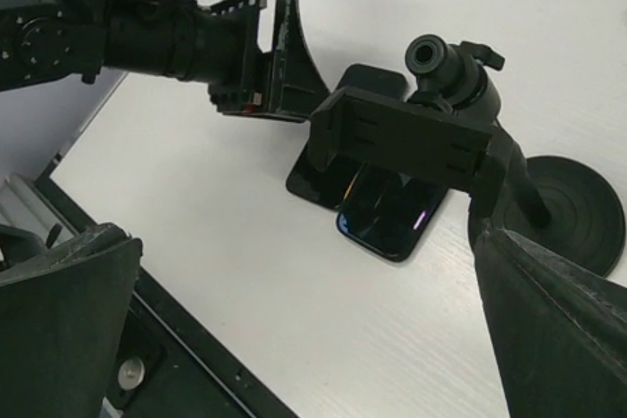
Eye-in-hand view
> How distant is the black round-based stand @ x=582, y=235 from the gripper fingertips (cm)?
33.6 cm
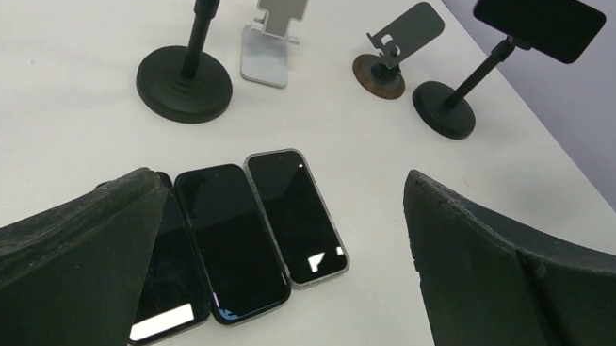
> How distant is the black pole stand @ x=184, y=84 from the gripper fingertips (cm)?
35.1 cm
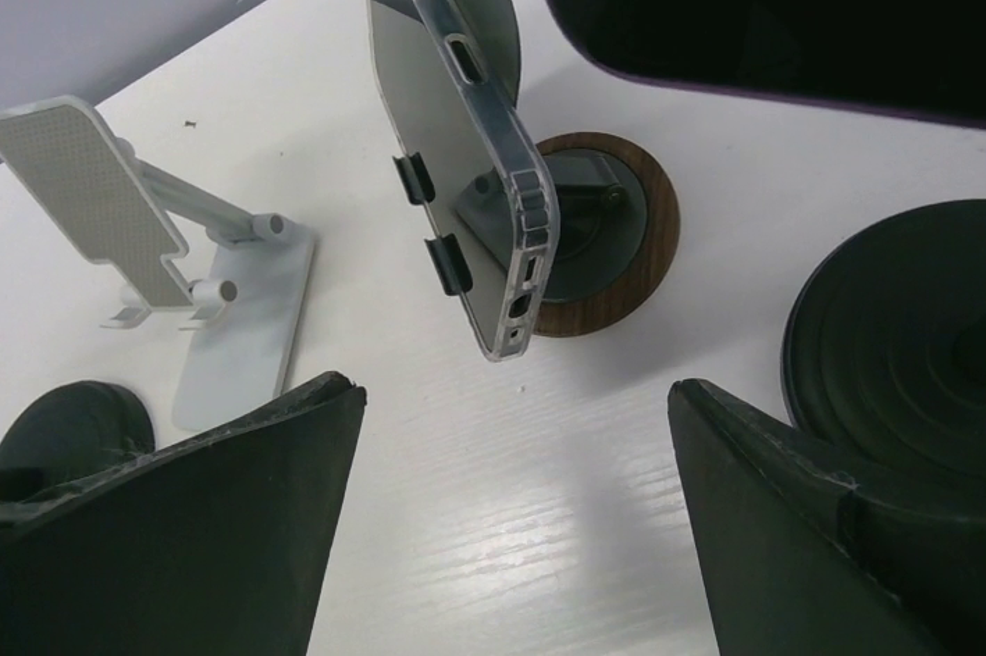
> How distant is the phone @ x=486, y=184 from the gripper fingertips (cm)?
5.2 cm
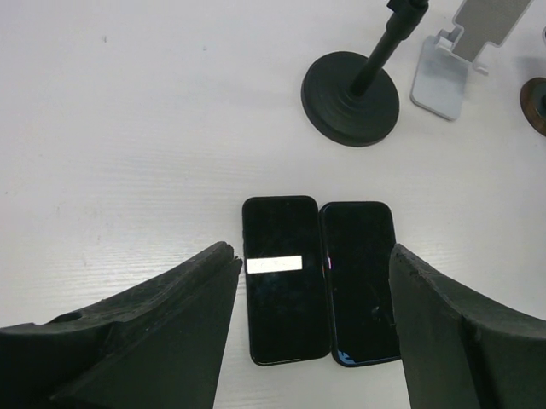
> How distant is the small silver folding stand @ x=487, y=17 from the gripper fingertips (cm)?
37.4 cm
